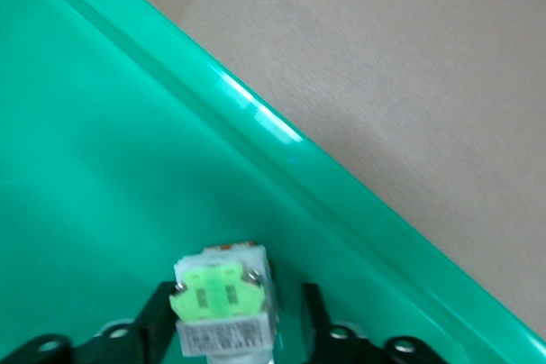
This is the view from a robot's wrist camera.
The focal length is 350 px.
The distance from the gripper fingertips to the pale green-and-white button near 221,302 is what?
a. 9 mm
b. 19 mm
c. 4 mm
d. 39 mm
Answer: d.
